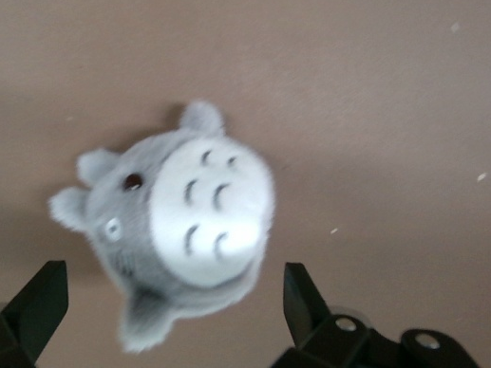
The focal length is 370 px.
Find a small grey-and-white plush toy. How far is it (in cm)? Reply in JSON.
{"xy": [173, 215], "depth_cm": 15.5}
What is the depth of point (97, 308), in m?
0.22
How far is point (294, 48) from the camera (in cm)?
22.0
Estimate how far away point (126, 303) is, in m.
0.16
